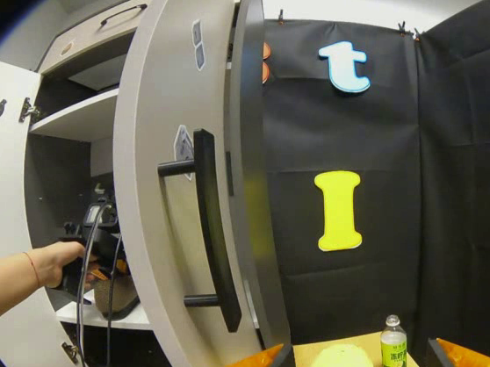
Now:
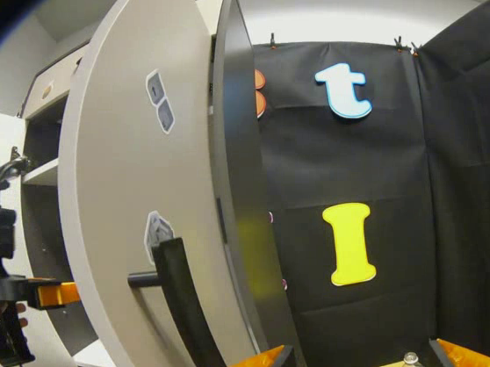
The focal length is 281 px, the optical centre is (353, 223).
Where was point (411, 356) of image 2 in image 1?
[392, 319]
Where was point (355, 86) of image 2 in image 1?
[356, 63]
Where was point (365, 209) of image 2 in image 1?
[356, 178]
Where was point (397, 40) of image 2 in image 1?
[400, 25]
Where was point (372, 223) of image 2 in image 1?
[361, 192]
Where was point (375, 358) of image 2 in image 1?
[358, 326]
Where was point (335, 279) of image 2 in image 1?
[322, 244]
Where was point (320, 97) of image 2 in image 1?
[321, 71]
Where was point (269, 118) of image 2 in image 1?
[271, 86]
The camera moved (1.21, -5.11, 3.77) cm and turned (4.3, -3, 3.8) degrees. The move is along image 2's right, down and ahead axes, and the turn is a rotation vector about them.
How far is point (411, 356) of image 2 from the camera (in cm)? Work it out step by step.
Match in image 1: (392, 319)
Lens distortion: too large to triangulate
Depth ≈ 57.8 cm
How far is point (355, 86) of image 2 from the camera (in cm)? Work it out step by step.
Match in image 1: (356, 63)
Lens distortion: too large to triangulate
Depth ≈ 101.4 cm
